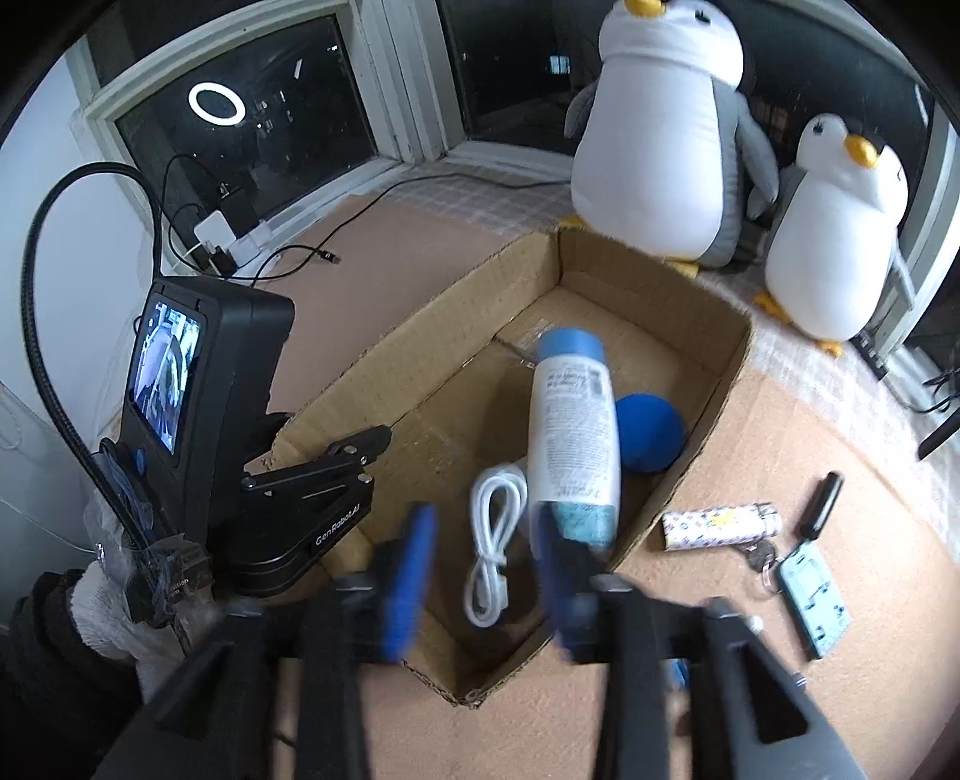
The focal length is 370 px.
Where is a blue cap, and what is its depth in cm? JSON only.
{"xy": [558, 339], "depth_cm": 22.1}
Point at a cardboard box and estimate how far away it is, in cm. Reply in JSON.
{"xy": [448, 380], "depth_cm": 26.2}
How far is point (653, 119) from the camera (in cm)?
19.6
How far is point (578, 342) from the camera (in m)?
0.21
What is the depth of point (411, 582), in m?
0.08
